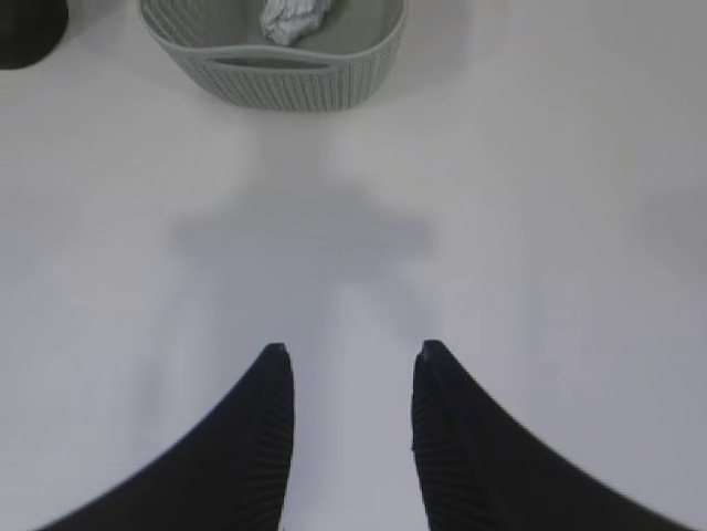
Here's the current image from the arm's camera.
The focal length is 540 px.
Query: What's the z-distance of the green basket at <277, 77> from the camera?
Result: 307 mm.
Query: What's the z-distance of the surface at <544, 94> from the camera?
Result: 375 mm.
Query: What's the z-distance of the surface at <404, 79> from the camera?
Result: 380 mm.
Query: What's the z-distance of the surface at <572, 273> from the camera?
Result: 352 mm.
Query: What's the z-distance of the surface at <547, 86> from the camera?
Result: 376 mm.
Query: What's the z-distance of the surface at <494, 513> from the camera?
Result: 62 mm.
